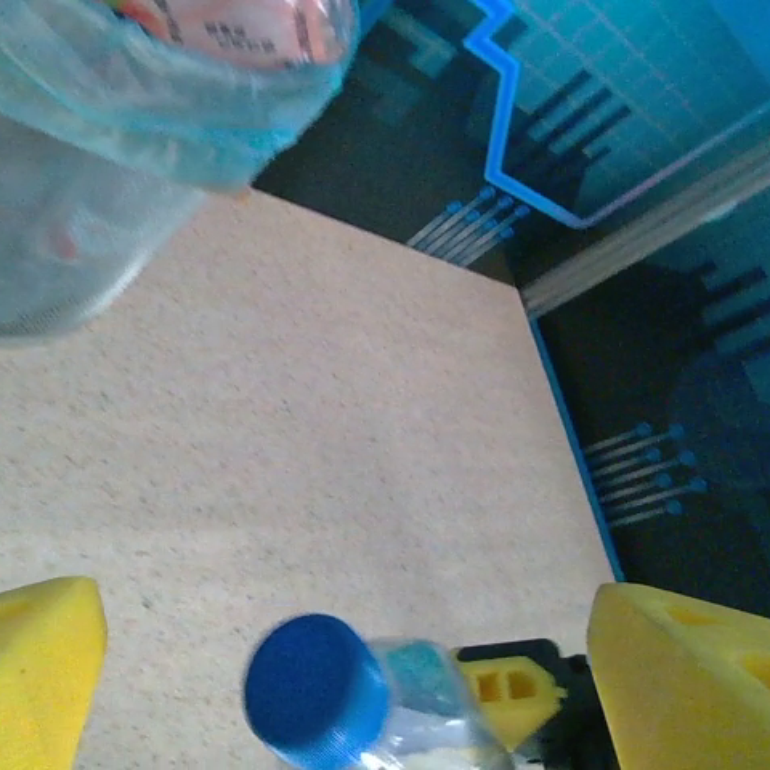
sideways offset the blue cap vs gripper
Left by 0.2 inches.
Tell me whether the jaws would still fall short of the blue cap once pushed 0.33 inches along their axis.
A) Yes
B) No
A)
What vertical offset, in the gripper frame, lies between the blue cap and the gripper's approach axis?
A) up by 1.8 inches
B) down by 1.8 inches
B)
